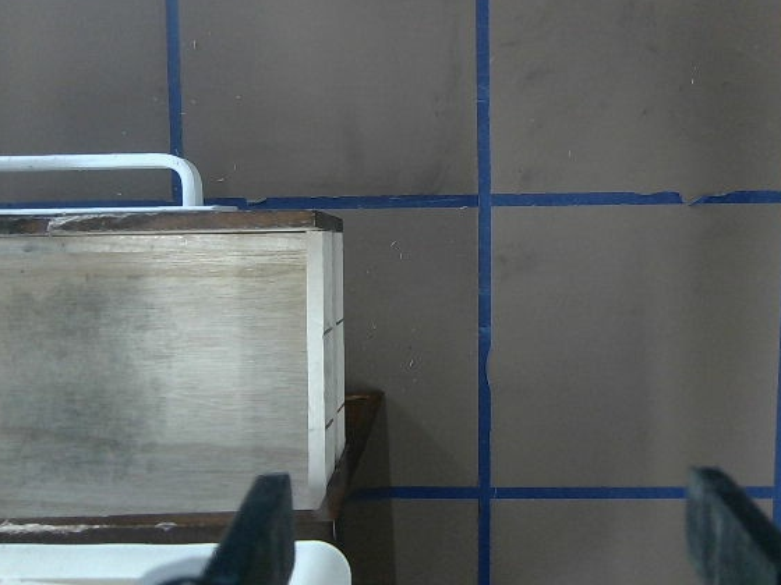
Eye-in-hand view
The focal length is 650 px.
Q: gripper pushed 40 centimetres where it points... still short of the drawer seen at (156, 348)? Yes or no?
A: No
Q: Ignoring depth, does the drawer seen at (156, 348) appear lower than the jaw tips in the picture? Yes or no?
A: No.
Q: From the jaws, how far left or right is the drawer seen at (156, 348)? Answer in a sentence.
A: The lateral move that lines the hand up with the drawer seen at (156, 348) is 0.187 metres left.
